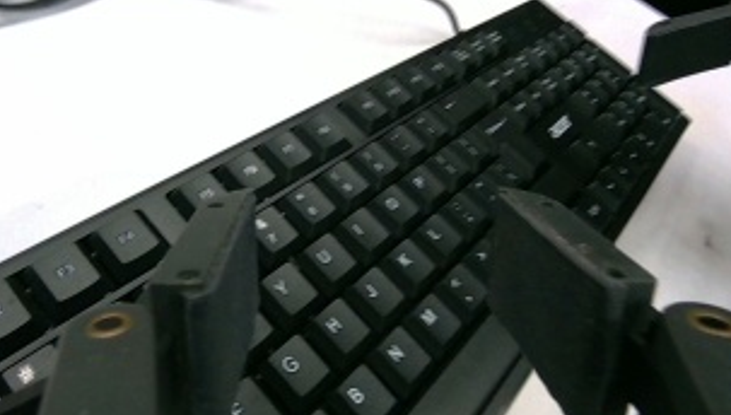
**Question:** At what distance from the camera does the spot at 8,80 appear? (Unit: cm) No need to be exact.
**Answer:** 19 centimetres

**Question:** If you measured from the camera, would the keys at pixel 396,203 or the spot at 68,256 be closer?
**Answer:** The spot at 68,256

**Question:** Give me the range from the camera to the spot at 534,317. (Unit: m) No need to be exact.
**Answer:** 0.09 metres

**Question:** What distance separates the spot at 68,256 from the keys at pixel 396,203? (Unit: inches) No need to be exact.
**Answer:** 4 inches

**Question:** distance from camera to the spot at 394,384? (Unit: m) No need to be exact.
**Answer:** 0.16 metres

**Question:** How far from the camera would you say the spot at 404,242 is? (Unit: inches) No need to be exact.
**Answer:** 7 inches

